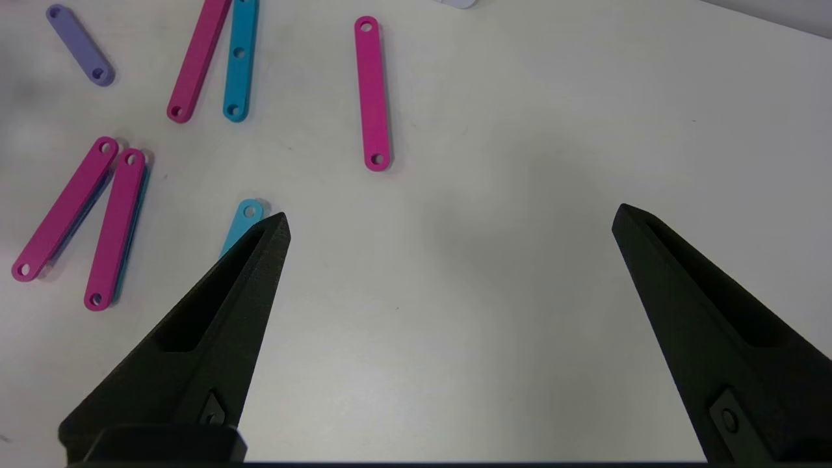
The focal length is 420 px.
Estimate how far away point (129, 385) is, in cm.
6.9
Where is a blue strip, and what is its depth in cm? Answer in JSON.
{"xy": [244, 23], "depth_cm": 35.3}
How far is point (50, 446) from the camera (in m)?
0.314
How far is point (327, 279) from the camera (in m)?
0.327
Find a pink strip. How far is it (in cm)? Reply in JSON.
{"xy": [91, 173], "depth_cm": 33.6}
